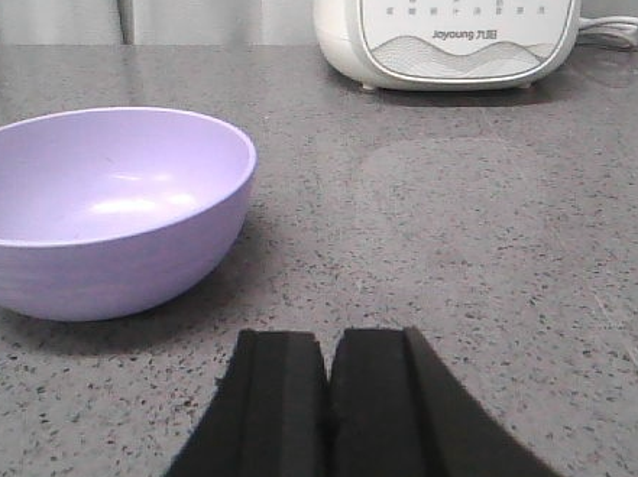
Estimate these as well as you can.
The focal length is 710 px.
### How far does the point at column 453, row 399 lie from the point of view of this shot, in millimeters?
I'd say 91 mm.

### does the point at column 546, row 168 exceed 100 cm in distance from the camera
No

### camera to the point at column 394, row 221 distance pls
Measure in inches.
It's roughly 14.7 in from the lens.

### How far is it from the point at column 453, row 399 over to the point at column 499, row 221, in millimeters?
It comes to 293 mm.

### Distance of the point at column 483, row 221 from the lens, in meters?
Roughly 0.373 m.

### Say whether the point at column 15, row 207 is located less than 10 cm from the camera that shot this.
No

